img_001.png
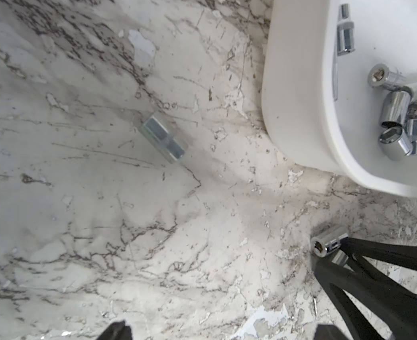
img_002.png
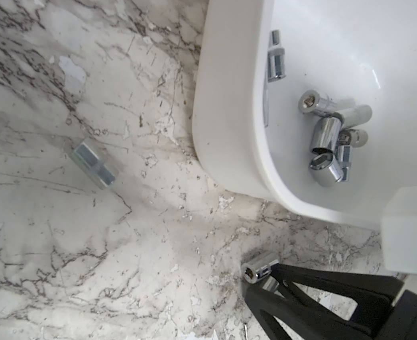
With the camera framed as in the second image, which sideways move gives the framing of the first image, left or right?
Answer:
Left.
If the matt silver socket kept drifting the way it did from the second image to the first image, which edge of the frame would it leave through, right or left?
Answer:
Right.
